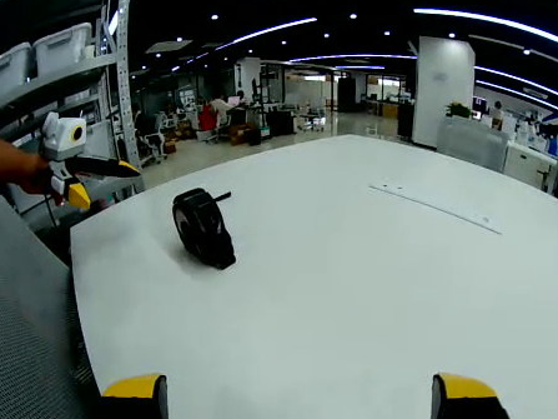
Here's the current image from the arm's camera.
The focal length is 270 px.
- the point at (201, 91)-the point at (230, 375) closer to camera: point at (230, 375)
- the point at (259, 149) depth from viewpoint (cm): 421
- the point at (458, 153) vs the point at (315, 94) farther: point at (315, 94)
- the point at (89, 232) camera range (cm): 45
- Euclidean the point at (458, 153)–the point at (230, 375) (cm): 166
